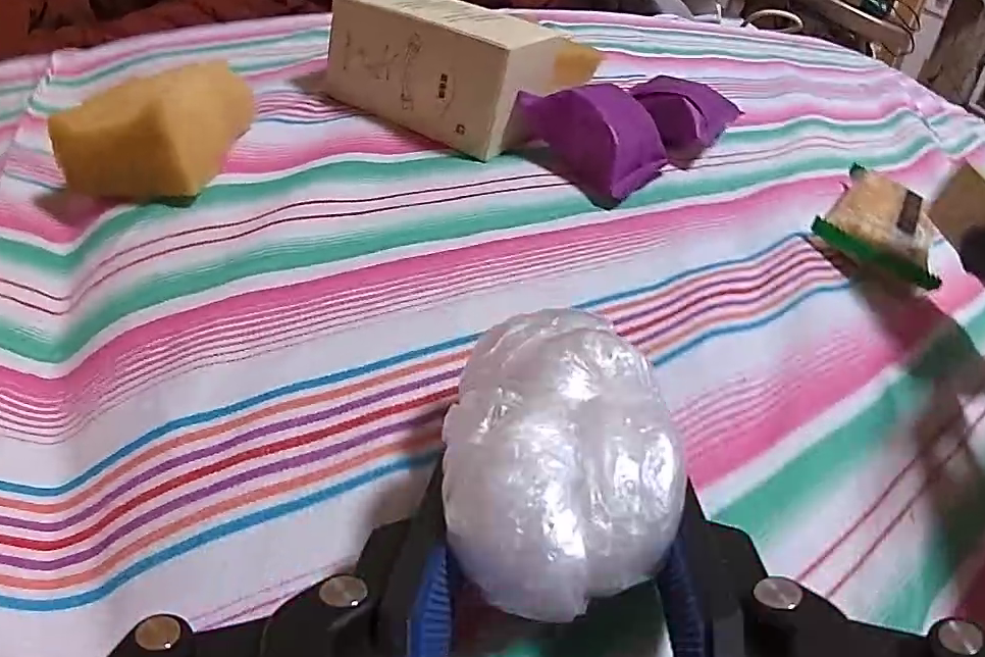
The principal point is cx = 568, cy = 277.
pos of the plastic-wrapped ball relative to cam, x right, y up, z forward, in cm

[0.1, -2.5, 9.4]

